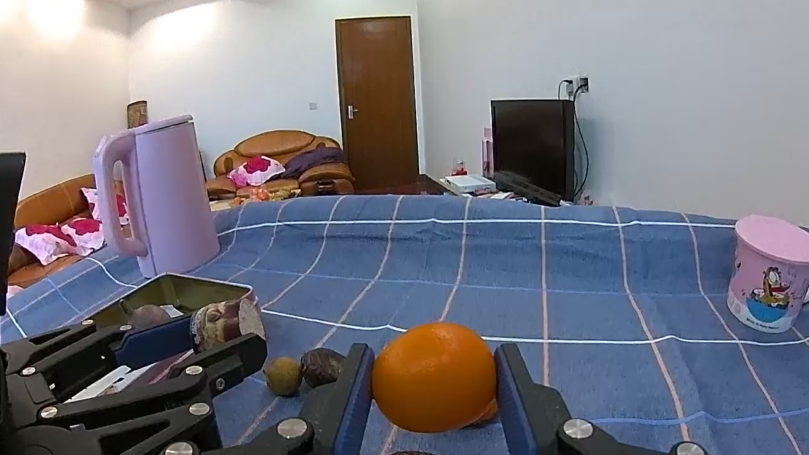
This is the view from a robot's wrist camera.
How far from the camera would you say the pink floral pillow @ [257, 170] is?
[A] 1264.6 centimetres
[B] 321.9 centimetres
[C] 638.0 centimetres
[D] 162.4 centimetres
[B]
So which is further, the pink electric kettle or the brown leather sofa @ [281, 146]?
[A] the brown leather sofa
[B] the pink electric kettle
[A]
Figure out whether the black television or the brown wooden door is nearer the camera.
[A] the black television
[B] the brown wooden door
[A]
